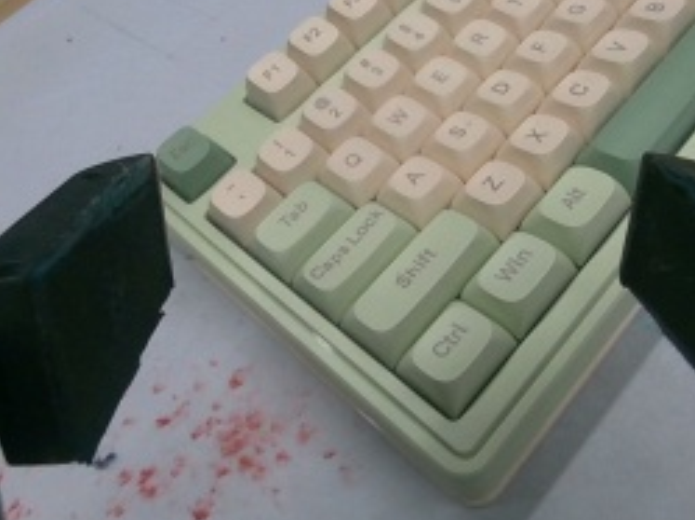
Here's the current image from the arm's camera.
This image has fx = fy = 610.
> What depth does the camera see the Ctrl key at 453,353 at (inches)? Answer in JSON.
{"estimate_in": 5.2}
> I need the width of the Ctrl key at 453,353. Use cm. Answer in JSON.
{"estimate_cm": 2.1}
